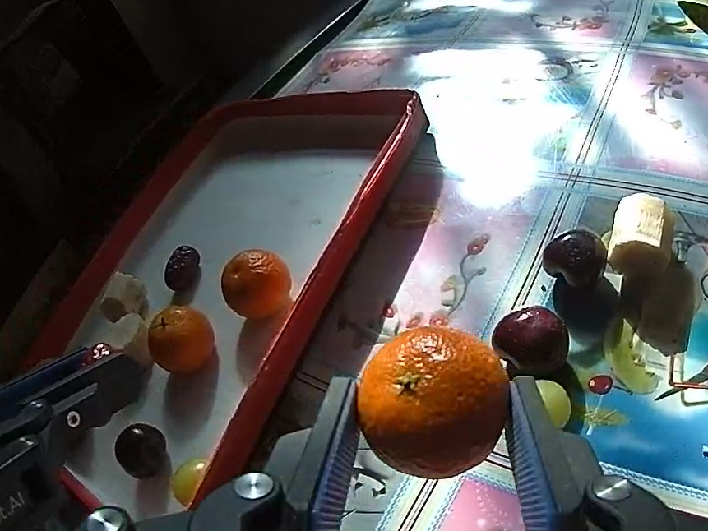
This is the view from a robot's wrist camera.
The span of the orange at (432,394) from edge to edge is 3.4 cm.
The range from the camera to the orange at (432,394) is 10.7 cm.
